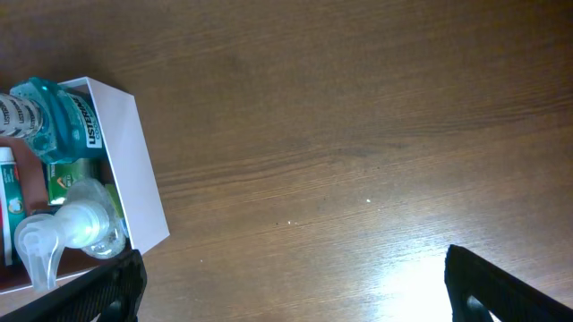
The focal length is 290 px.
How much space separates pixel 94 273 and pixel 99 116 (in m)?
0.26

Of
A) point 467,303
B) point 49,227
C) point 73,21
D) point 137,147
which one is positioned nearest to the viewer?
point 467,303

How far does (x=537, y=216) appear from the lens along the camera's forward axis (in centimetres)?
39.0

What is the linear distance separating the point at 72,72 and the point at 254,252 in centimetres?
33.7

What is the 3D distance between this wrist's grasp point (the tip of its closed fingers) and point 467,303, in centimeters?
5.4

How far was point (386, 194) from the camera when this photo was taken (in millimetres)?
387

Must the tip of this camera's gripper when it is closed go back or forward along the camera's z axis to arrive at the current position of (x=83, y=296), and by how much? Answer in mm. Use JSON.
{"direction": "back", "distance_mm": 30}

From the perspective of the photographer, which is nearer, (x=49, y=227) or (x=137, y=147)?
(x=49, y=227)

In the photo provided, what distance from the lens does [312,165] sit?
0.39 meters

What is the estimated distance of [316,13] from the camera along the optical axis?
15.06 inches

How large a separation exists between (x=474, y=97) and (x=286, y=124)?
0.26 meters

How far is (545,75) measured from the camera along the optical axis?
388 mm

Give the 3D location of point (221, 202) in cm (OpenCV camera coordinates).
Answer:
(-8.2, 5.6, 38.4)

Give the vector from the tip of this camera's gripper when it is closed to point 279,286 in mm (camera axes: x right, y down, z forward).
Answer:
(-5, 135, 292)

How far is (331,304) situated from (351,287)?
3.5 cm

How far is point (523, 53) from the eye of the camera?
387mm

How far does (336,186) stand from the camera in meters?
0.39

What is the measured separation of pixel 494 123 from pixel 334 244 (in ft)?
0.89

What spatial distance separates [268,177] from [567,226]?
411 mm

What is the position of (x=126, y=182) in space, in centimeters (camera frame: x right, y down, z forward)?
(-16.6, 2.4, 30.6)

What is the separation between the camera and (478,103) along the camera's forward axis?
15.23 inches

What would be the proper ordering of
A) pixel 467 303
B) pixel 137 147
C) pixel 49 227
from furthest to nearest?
pixel 137 147, pixel 49 227, pixel 467 303

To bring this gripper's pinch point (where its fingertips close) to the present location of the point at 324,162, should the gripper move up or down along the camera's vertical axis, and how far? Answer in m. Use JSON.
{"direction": "up", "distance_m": 0.032}

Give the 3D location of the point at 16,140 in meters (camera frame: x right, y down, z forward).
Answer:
(-0.352, -0.025, 0.379)

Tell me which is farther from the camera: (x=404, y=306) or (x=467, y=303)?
(x=404, y=306)

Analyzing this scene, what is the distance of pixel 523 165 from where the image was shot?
1.276 feet

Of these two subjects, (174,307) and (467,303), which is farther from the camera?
(174,307)
